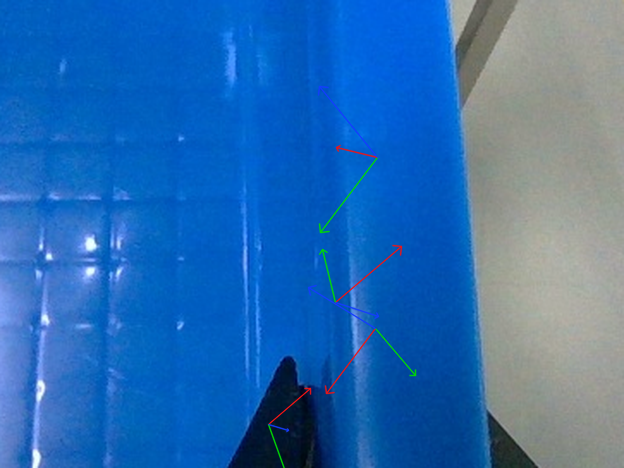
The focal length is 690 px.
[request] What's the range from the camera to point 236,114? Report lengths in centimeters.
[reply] 24.8
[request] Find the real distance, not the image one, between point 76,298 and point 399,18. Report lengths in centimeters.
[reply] 17.6
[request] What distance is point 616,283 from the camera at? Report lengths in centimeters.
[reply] 120.2
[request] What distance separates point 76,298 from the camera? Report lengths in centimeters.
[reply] 22.5
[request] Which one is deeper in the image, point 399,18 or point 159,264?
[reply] point 159,264
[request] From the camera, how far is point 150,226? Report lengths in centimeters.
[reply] 23.4
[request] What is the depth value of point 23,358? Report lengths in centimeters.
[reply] 21.9
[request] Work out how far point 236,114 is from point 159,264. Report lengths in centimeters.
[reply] 6.1
